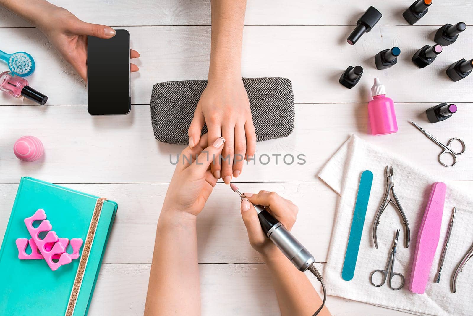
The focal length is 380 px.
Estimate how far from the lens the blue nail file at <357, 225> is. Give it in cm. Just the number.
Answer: 62.7
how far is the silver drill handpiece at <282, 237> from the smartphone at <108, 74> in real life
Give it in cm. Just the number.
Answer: 38.9
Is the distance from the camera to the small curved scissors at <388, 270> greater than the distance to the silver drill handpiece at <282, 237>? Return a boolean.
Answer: True
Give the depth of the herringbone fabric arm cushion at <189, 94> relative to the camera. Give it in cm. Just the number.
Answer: 60.8
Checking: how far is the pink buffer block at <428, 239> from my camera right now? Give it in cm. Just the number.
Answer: 61.1
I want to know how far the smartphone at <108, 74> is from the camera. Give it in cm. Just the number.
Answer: 63.1
